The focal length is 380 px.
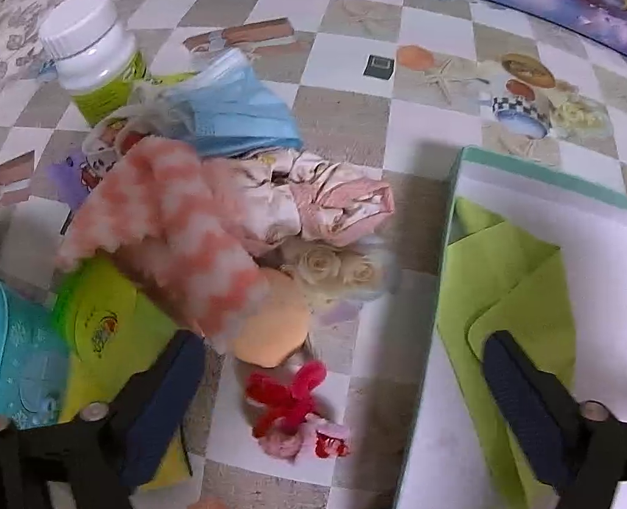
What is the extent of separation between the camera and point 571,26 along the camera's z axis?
27.4cm

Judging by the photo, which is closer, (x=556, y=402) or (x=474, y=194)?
(x=556, y=402)

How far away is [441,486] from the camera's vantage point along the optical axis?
16.1 cm

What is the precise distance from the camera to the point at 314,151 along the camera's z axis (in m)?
0.23

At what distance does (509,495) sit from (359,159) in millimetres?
223

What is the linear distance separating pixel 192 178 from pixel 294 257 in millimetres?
78

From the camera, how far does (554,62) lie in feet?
0.85

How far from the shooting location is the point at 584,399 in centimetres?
16.9

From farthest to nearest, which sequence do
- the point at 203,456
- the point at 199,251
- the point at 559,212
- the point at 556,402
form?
the point at 559,212 → the point at 203,456 → the point at 199,251 → the point at 556,402

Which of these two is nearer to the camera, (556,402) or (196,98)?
(556,402)

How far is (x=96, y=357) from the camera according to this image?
0.457 ft

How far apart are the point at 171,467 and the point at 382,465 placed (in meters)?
0.11

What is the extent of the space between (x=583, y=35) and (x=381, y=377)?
41.0cm

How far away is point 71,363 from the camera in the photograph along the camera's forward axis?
16.2cm

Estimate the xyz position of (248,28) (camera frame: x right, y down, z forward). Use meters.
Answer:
(-0.059, -0.192, 0.274)

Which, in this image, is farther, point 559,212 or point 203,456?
point 559,212

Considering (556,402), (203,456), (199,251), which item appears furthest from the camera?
(203,456)

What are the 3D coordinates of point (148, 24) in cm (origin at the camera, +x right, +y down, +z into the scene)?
(-16.5, -21.9, 28.6)

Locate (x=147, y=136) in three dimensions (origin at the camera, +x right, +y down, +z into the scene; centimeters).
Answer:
(-8.5, -5.9, 17.0)

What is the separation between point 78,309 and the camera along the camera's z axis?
14.4 centimetres

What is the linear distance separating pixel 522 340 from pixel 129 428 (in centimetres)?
18.5

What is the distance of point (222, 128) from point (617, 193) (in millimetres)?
248

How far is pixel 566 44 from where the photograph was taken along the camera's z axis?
0.27 meters
